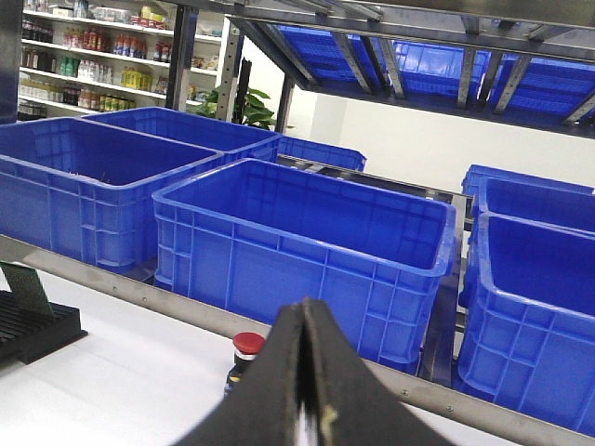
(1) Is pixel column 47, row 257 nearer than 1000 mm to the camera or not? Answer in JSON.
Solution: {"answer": true}
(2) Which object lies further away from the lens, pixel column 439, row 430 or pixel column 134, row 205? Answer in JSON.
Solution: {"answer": "pixel column 134, row 205"}
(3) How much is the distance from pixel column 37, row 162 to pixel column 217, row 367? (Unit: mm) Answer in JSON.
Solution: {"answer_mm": 707}
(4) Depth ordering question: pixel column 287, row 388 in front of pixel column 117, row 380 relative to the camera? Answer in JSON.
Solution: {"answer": true}
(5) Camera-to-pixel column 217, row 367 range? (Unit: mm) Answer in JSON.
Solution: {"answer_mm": 592}
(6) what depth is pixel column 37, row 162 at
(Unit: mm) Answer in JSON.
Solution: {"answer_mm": 1021}
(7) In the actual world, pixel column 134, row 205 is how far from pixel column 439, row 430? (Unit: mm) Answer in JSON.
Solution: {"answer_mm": 531}
